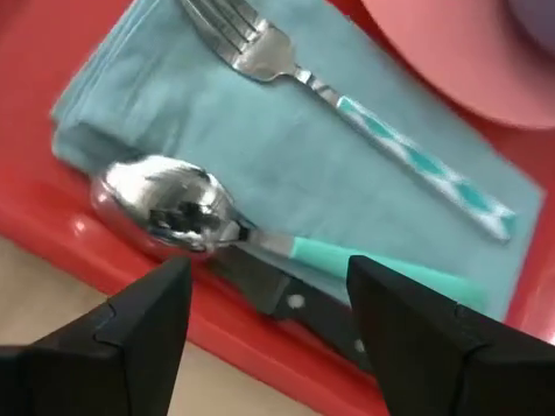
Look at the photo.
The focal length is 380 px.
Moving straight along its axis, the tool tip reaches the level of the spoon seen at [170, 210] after 4 cm.
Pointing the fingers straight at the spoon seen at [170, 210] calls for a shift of 4 cm left and 0 cm up.
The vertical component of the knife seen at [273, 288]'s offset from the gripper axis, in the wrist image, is 3 cm down.
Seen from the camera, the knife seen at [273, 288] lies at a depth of 17 cm.
